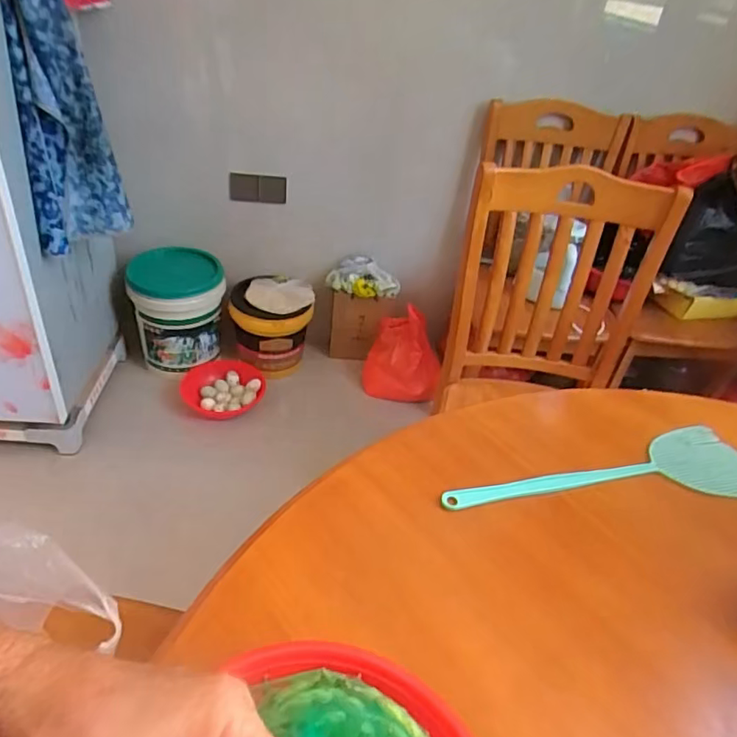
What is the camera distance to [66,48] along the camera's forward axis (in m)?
1.075

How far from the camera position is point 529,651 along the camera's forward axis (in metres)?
0.497

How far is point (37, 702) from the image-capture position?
0.623 ft

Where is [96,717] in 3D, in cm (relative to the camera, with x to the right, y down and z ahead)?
(-9.3, 11.8, 19.0)

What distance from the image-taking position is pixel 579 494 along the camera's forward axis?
0.637 meters

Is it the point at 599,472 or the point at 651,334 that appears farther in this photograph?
the point at 651,334

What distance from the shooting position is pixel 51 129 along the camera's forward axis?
1142 millimetres

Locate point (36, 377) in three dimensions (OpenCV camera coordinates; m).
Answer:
(-0.779, 0.020, 1.279)

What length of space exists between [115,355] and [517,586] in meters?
1.604

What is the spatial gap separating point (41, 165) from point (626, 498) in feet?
4.076

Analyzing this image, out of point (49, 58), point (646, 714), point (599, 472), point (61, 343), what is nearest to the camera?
point (646, 714)

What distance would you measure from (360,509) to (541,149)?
153.7 centimetres

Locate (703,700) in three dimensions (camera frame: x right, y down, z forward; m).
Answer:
(0.276, 0.273, 0.480)

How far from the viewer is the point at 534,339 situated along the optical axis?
4.881 ft

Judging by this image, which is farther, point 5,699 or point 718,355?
point 718,355

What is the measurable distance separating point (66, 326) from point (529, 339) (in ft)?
4.113

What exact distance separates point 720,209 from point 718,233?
65mm

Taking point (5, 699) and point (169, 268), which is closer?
point (5, 699)

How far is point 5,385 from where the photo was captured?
1.281 metres

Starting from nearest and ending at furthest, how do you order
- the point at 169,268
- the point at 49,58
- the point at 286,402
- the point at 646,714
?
1. the point at 646,714
2. the point at 49,58
3. the point at 169,268
4. the point at 286,402

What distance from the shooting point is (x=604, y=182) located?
1108mm

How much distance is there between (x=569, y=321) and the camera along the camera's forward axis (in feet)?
4.423

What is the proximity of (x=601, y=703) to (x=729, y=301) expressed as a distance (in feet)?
5.229
